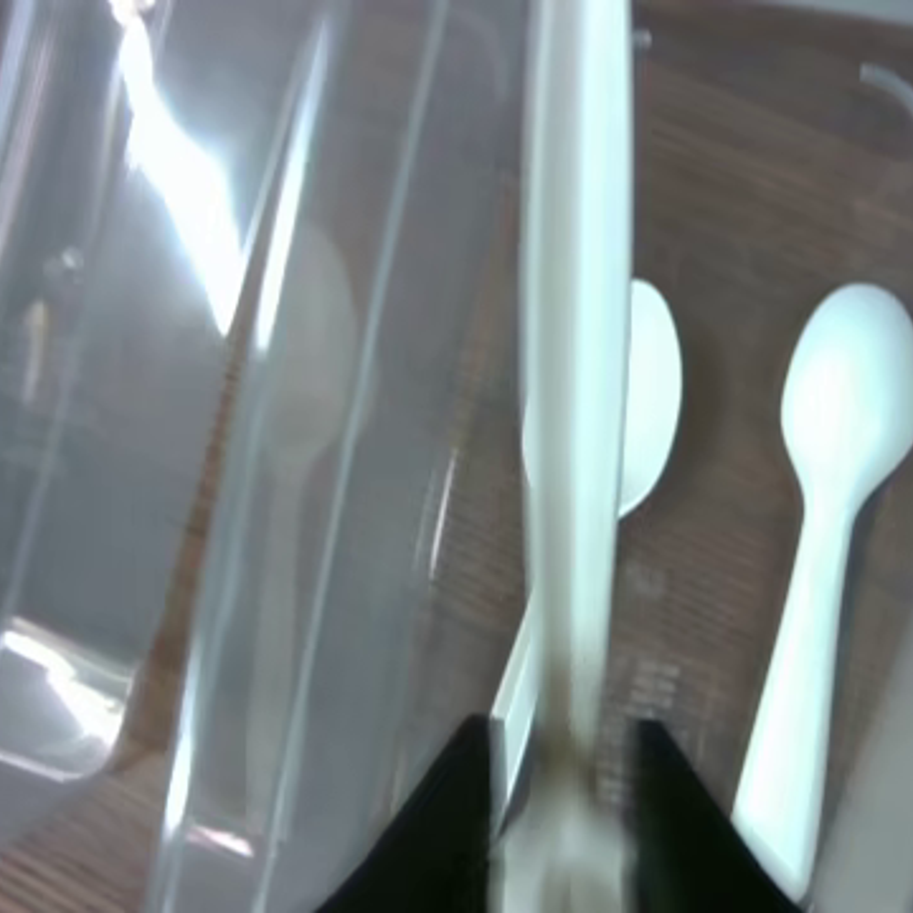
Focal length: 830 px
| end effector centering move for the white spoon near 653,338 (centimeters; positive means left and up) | (-2.2, 1.2) |
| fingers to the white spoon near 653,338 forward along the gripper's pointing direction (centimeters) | 12.8 |
